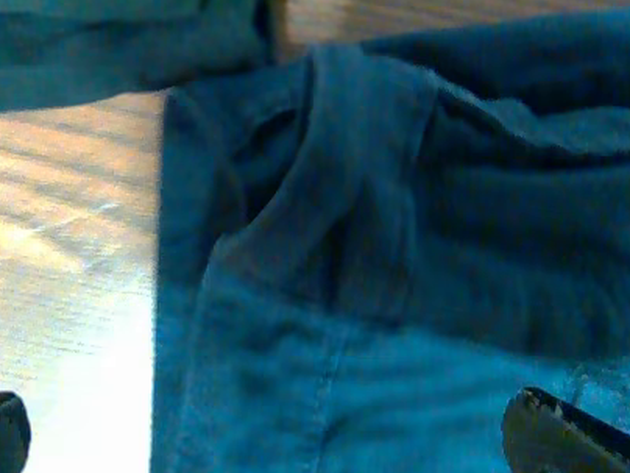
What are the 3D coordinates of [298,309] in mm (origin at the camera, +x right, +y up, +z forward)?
(-6, -24, 169)

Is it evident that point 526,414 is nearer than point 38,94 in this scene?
Yes

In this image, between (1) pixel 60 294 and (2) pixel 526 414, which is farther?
(1) pixel 60 294

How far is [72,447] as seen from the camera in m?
0.171

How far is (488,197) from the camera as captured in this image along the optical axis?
170mm

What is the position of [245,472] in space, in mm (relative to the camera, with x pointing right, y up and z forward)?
(-24, -81, 172)

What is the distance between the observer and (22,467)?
90 millimetres

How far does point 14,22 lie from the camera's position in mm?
151

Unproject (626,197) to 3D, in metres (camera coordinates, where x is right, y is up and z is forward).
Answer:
(0.098, 0.012, 0.169)

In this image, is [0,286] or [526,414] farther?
[0,286]

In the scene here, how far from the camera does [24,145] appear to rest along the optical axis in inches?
6.46

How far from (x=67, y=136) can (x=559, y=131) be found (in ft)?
0.528

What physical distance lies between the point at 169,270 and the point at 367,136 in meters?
0.079

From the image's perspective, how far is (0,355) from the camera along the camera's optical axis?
16.8 centimetres

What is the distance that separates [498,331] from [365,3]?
115 mm

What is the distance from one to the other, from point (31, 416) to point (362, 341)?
0.119 meters

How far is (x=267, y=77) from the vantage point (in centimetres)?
16.4

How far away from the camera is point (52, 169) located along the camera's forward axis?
0.541 feet

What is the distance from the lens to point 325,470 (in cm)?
17.5

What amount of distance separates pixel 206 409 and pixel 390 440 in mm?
64

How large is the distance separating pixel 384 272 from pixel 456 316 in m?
0.028
